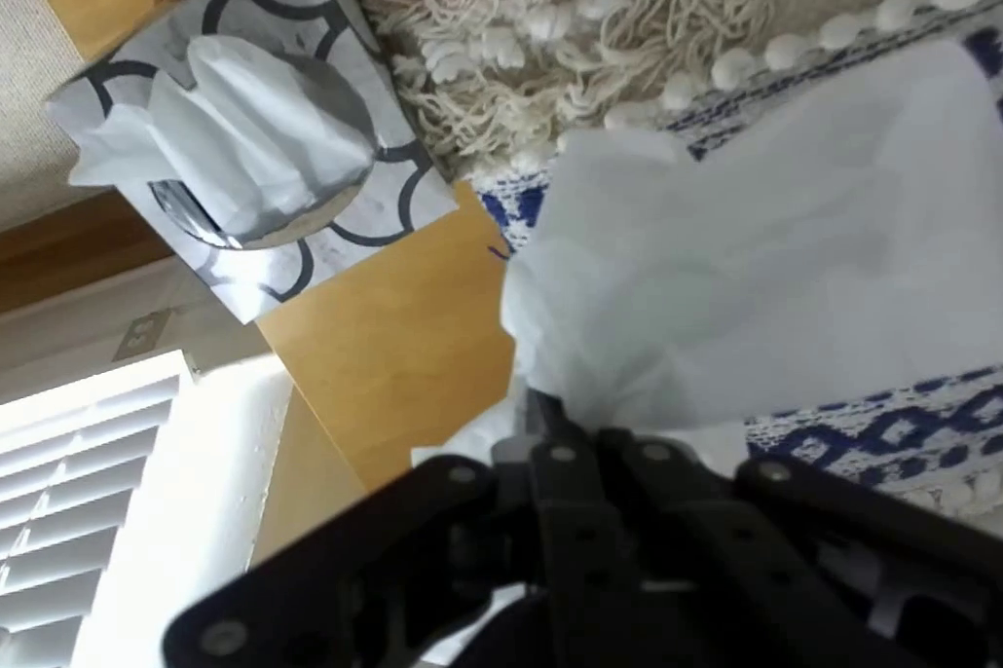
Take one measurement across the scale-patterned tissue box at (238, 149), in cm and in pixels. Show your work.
Physical size ~ 11.1 cm
Opposite edges: (134, 207), (385, 69)
Apparent size = sqrt((385 - 134)**2 + (207 - 69)**2) = 286 px
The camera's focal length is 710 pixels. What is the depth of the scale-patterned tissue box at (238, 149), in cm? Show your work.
Depth = focal length * physical size / apparent size = 710 * 11.1 / 286 = 27.6 cm
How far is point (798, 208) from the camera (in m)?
0.163
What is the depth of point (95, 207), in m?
1.243
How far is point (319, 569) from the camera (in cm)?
9.7
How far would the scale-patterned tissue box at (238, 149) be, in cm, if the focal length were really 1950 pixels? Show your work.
Depth = focal length * physical size / apparent size = 1950 * 11.1 / 286 = 75.7 cm
